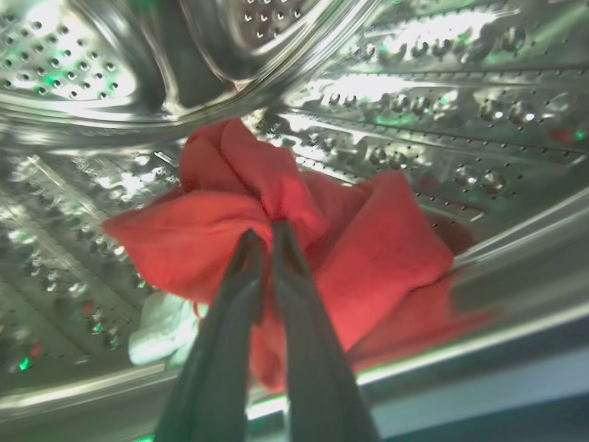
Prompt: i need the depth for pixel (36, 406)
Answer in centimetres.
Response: 11.8 centimeters.

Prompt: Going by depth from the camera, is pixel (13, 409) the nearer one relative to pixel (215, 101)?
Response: Yep.

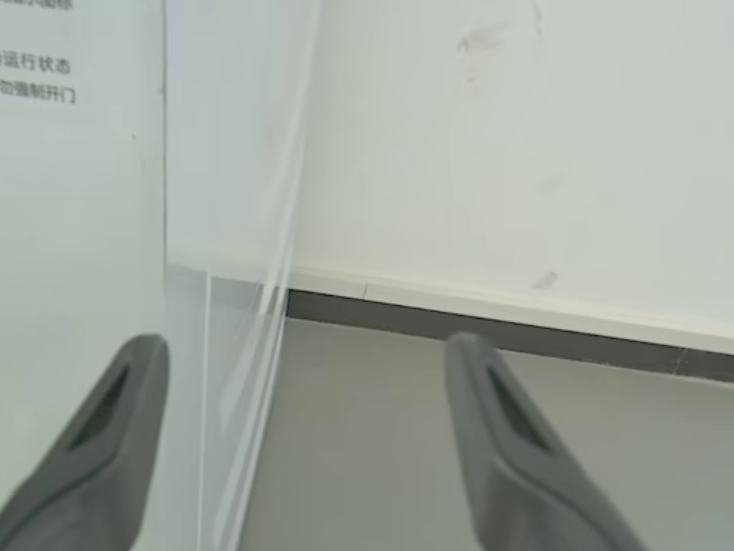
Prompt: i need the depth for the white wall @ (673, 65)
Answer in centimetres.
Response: 75.8 centimeters.

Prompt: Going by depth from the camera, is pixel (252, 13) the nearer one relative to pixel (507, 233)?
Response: Yep.

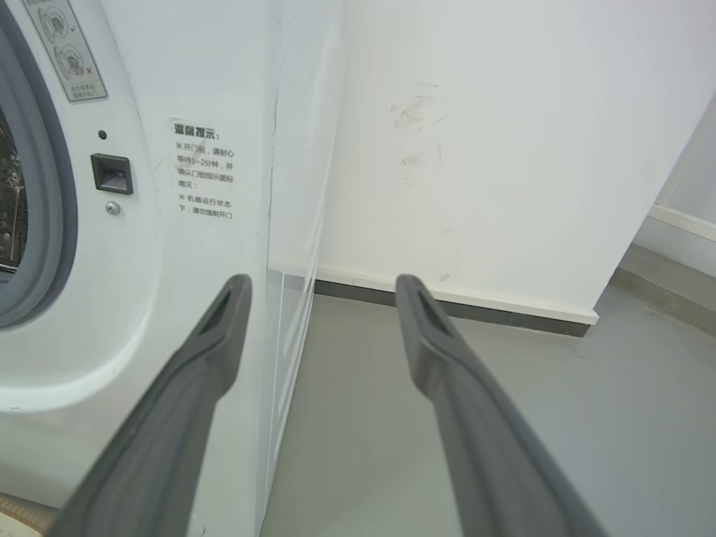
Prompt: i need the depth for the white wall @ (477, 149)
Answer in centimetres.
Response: 77.2 centimeters.

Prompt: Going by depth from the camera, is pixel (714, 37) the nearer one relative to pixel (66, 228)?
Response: Nope.

